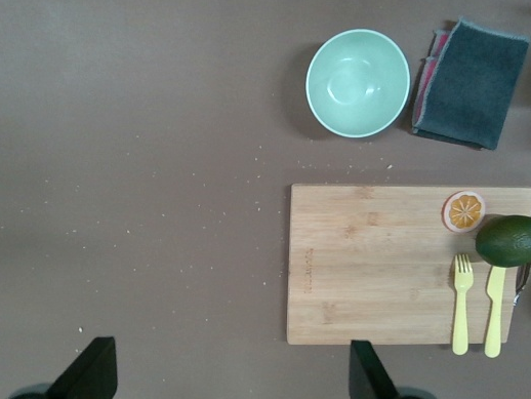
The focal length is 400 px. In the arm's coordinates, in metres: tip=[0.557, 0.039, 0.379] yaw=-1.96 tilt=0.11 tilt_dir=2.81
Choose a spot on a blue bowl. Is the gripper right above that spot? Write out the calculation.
Blue bowl: at (357, 77)
Spot straight below the gripper: (250, 186)
Error right in the image ≈ 0.133 m
Error up in the image ≈ 0.139 m
Image right, in the arm's axes = (cos(yaw), sin(yaw)) = (cos(-1.96), sin(-1.96)) = (-0.379, -0.925)
Image up, in the arm's axes = (-sin(yaw), cos(yaw)) = (0.925, -0.379)
Move = error right × image right + error up × image up = 0.133 × (-0.379, -0.925) + 0.139 × (0.925, -0.379) = (0.078, -0.176) m
Goal = tip + move = (0.557, 0.039) + (0.078, -0.176) = (0.635, -0.137) m
Length of the move = √(0.078² + (-0.176)²) = 0.193 m
Lined up (within 0.02 m)? 0.193 ≥ 0.02, so no
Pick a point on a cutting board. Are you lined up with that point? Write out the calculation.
Cutting board: at (373, 248)
Spot straight below the gripper: (250, 186)
Error right in the image ≈ 0.168 m
Error up in the image ≈ -0.086 m
Image right, in the arm's axes = (cos(yaw), sin(yaw)) = (cos(-1.96), sin(-1.96)) = (-0.379, -0.925)
Image up, in the arm's axes = (-sin(yaw), cos(yaw)) = (0.925, -0.379)
Move = error right × image right + error up × image up = 0.168 × (-0.379, -0.925) + (-0.086) × (0.925, -0.379) = (-0.143, -0.123) m
Goal = tip + move = (0.557, 0.039) + (-0.143, -0.123) = (0.414, -0.084) m
Length of the move = √((-0.143)² + (-0.123)²) = 0.189 m
Lined up (within 0.02 m)? 0.189 ≥ 0.02, so no
